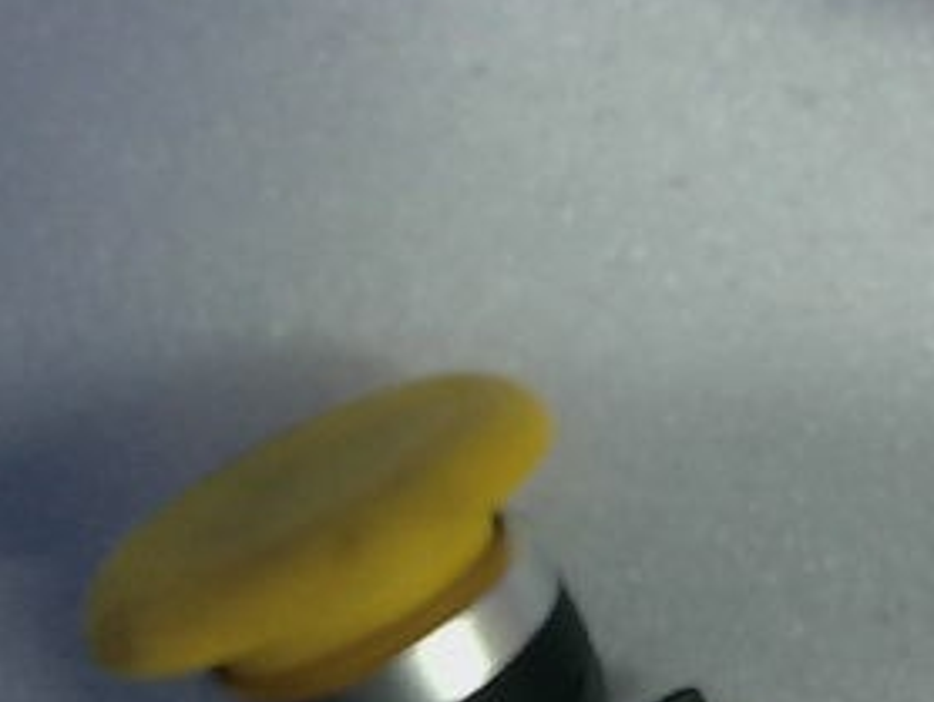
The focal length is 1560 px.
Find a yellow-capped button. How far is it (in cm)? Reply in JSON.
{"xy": [341, 539], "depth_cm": 11.5}
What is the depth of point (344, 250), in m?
0.144
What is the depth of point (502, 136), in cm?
14.3
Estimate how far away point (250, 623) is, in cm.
11.3
